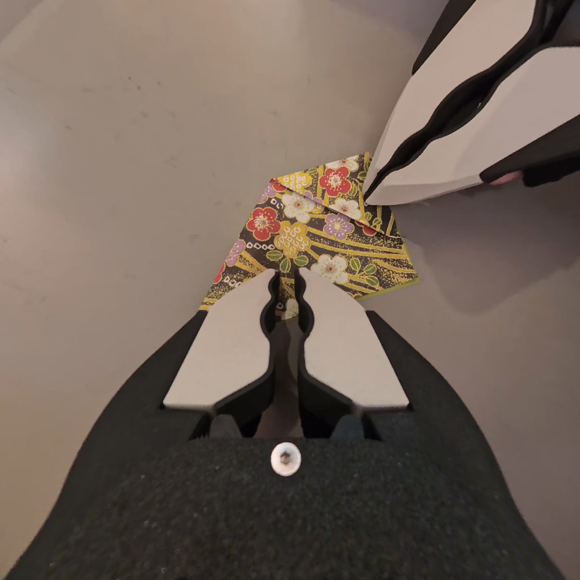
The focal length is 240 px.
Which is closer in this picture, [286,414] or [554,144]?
[554,144]

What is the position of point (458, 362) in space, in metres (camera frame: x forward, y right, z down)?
(0.136, 0.094, 0.041)

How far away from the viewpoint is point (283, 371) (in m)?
0.139

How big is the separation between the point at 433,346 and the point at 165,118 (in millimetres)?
227

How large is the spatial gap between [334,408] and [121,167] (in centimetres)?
19.5

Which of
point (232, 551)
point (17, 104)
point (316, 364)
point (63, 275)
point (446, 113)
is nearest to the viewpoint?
point (232, 551)

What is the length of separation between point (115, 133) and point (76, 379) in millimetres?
162

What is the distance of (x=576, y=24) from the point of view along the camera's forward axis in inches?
3.52

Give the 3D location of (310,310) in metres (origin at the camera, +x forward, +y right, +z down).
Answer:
(0.095, 0.008, 0.008)

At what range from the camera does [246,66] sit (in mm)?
171

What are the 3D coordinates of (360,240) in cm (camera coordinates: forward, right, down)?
(14.9, 4.3, -3.1)

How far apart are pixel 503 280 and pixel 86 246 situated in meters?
0.255

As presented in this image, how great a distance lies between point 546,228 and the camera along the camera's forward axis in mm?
145

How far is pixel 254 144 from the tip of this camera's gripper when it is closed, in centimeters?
9.1

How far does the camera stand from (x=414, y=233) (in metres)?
0.148

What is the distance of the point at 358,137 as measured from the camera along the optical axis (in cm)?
16.0

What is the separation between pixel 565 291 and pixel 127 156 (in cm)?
28.3

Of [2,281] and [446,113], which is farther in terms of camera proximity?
[2,281]

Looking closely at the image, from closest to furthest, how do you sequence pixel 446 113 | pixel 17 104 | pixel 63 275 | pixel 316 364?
pixel 316 364
pixel 446 113
pixel 63 275
pixel 17 104

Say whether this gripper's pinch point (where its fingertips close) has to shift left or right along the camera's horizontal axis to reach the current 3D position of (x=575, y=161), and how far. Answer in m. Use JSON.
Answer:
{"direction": "right", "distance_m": 0.118}

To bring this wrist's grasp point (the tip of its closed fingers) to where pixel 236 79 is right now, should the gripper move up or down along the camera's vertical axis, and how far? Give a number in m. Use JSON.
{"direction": "up", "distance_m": 0.137}

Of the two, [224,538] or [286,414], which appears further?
[286,414]

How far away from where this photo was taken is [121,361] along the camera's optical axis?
144mm

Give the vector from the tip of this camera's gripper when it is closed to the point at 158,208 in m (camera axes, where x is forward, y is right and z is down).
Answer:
(0.015, -0.084, -0.043)

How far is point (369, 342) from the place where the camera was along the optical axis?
8.1 centimetres

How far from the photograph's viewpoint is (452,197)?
0.151 m

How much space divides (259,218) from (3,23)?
25.6cm
